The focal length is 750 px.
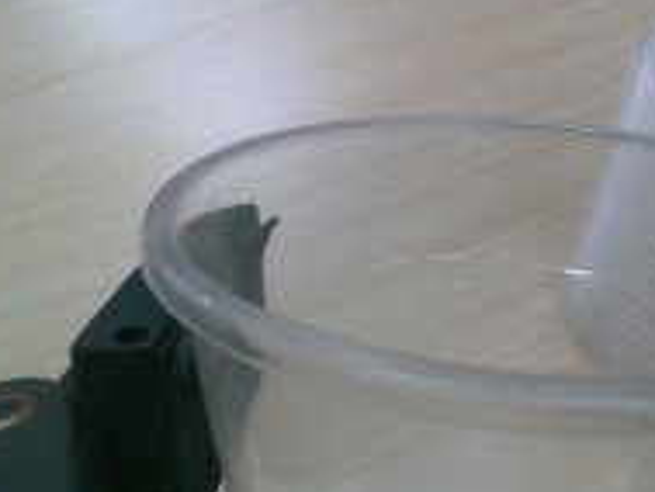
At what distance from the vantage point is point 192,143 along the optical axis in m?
0.30

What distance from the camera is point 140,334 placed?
78mm

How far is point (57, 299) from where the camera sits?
248 millimetres

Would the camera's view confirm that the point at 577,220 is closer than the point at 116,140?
Yes

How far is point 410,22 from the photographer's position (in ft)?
1.23

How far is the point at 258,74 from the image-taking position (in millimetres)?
339

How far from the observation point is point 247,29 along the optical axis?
0.37 meters

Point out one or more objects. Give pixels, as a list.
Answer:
- cup [528,365]

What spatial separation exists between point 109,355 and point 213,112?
0.26 metres

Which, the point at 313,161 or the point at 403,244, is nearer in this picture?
the point at 313,161

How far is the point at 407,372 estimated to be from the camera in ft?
0.19

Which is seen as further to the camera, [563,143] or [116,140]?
[116,140]

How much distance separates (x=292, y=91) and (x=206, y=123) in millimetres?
42

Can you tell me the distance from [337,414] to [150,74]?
300mm

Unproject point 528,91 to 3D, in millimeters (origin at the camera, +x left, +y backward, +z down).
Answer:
(-91, -331, -70)

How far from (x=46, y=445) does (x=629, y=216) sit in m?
0.11

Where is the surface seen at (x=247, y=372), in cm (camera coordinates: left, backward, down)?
(0.7, -6.7, 1.1)

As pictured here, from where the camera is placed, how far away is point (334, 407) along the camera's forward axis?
62 mm
